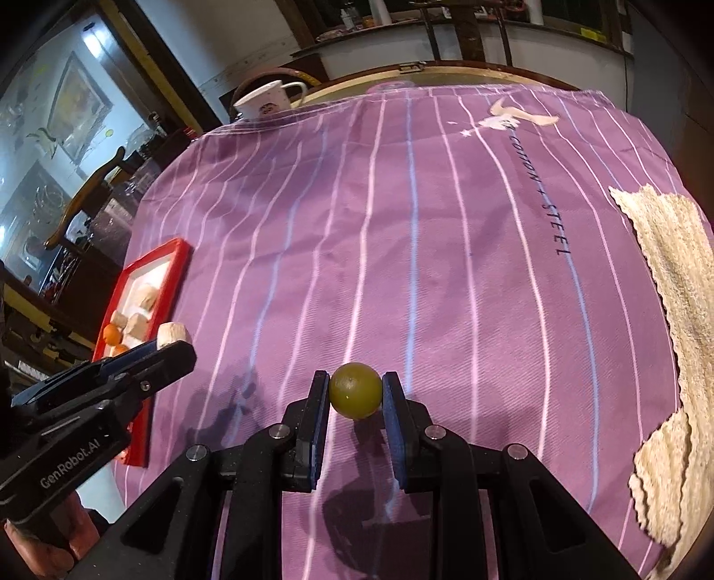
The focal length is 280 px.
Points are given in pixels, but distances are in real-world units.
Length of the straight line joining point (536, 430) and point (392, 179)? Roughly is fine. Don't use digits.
Two hundred fifty-two millimetres

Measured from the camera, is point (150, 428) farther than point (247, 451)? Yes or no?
Yes

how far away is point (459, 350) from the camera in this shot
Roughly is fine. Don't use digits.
One hundred sixty-two millimetres

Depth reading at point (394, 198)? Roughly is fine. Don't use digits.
Two hundred forty-four millimetres

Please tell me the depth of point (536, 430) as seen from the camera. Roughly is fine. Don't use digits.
One hundred twenty-three millimetres

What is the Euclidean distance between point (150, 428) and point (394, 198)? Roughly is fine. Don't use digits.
Three hundred fifty-one millimetres

